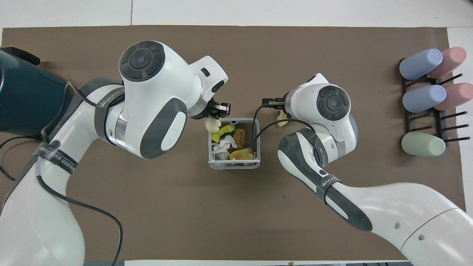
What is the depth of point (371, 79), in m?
0.88
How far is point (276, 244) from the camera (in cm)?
81.5
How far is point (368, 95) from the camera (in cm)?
87.3
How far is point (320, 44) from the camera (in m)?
0.89
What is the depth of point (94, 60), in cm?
88.5
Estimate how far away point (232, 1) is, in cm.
91.6
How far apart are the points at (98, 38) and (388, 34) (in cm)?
101.9
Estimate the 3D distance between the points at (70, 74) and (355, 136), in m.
0.93
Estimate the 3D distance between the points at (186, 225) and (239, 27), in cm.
69.7
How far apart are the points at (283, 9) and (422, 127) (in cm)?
61.8
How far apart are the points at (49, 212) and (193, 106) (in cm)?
26.4
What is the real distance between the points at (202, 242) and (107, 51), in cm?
72.9
